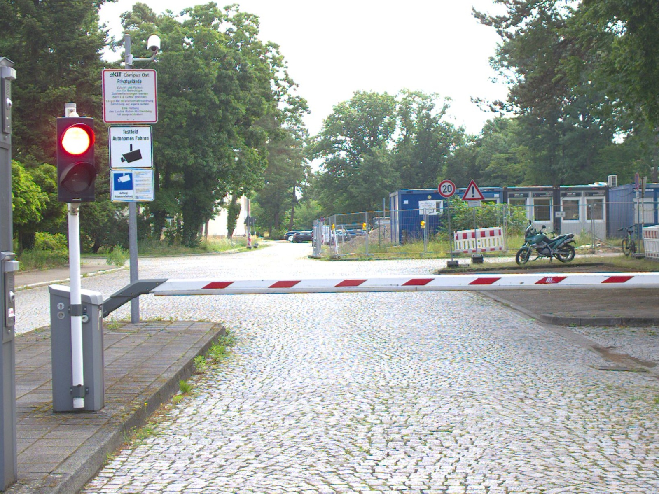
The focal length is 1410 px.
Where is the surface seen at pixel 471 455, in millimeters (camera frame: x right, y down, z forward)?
(916, 1332, 9077)

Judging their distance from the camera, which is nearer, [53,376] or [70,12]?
[53,376]

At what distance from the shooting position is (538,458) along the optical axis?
29.3ft

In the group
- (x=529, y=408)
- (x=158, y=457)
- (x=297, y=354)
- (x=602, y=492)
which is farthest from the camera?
(x=297, y=354)

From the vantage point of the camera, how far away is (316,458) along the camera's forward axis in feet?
29.7

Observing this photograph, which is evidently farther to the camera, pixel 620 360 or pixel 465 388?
pixel 620 360

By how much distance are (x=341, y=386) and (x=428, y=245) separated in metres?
48.4

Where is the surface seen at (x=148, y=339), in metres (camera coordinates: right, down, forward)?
(-2.13, 1.08, 16.57)

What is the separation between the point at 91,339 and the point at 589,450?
360 cm

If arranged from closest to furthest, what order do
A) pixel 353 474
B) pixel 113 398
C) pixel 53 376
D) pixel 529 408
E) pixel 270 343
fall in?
pixel 353 474 → pixel 113 398 → pixel 529 408 → pixel 53 376 → pixel 270 343

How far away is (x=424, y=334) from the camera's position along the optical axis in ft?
66.0

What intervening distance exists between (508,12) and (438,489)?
46.4 m

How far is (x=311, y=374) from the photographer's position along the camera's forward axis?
14439 mm

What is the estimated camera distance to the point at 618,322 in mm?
22140

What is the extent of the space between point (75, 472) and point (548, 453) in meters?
3.08

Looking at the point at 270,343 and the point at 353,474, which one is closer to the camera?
the point at 353,474

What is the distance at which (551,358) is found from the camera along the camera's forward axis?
17.0 meters

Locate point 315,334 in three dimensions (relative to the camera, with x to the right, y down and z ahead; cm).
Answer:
(-19, 121, 1959)

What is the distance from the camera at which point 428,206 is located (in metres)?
65.3

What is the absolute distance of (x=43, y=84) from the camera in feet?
192

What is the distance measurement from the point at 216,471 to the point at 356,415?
2.62m

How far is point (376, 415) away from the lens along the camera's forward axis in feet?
35.9

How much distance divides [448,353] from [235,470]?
8919 mm
